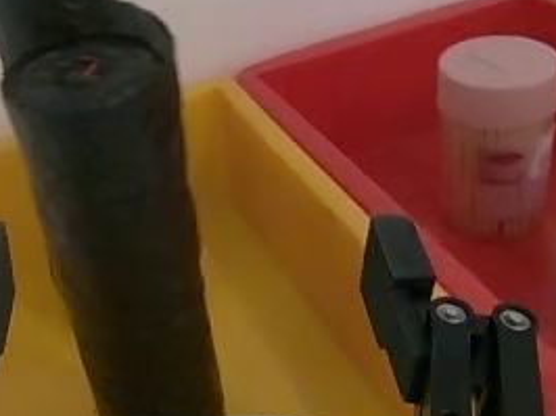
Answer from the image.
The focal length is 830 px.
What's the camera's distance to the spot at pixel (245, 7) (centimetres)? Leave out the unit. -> 43.2
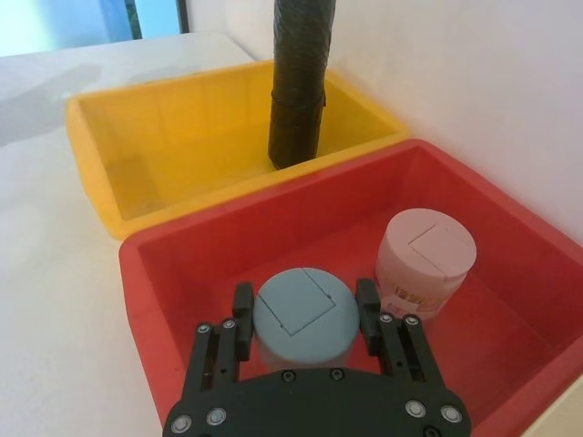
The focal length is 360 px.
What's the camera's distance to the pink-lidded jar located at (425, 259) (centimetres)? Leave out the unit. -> 18.2
